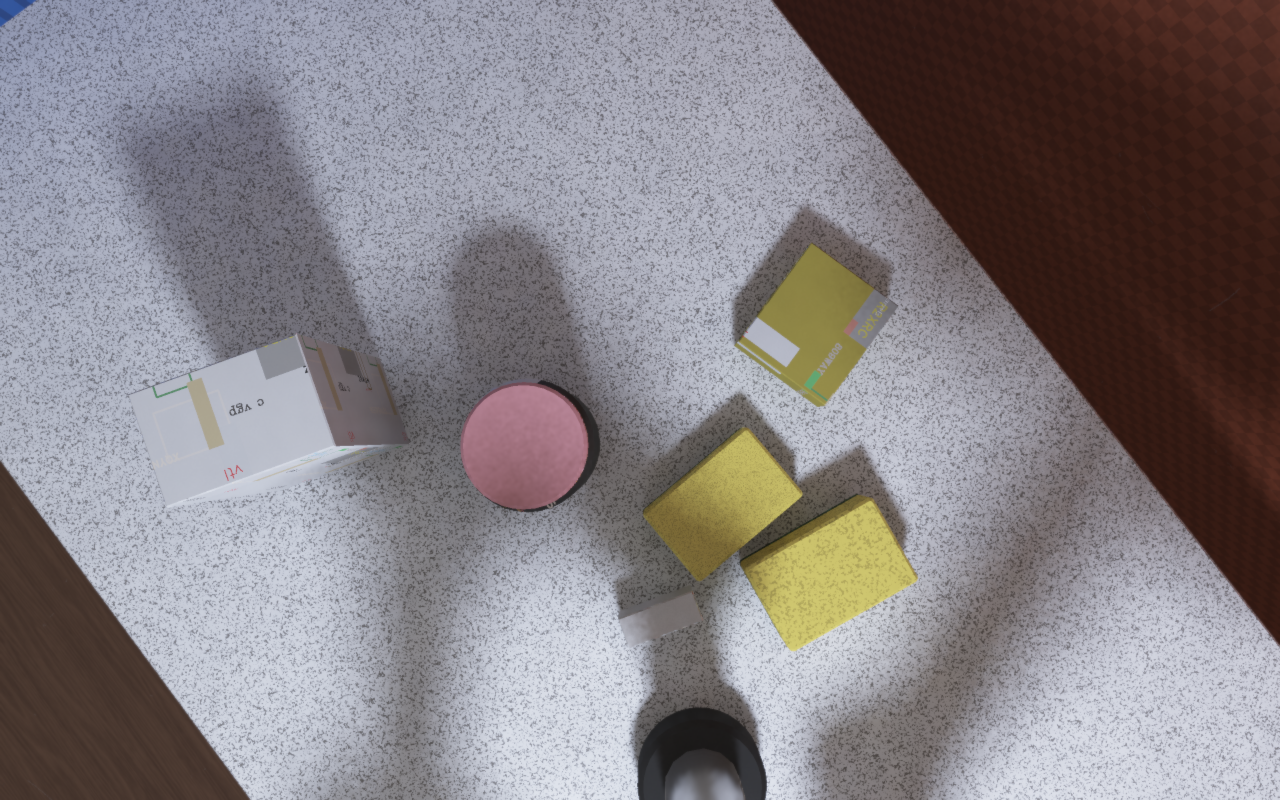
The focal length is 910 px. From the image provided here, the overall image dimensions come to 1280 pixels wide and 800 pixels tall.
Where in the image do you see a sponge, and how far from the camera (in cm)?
(722, 503), 61.7 cm

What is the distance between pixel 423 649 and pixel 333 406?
219 millimetres

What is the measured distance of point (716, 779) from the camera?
1.812 ft

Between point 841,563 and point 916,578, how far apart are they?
51 millimetres

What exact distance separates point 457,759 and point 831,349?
1.269 feet

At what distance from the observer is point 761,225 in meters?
0.65

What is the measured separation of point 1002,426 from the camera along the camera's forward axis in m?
0.65

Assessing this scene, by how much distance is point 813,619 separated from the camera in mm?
603

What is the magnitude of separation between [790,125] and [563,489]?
1.041ft

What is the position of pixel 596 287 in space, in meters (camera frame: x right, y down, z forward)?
(-0.031, -0.081, 0.651)

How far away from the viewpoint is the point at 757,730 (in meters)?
0.64

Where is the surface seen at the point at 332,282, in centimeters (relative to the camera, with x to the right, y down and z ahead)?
(-22.0, -8.4, 65.1)

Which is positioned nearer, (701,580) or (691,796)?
(691,796)

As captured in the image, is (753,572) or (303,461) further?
(753,572)

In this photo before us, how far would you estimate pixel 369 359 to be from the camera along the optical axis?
2.032ft

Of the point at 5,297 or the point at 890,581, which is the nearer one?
the point at 890,581

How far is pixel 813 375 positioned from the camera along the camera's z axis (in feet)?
2.03

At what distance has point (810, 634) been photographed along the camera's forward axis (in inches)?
23.72
